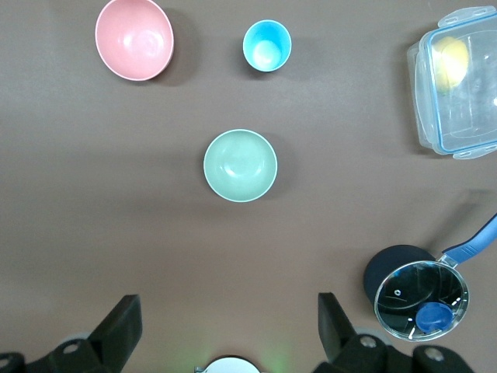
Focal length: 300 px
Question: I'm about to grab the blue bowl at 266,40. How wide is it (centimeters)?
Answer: Close to 8.3 cm.

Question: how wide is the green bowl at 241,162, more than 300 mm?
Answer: no

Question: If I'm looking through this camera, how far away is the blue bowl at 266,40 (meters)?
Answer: Estimated at 0.540 m.

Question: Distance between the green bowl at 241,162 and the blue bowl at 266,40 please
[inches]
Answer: The distance is about 8.9 in.

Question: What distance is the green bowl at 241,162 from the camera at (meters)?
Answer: It's about 0.591 m away.

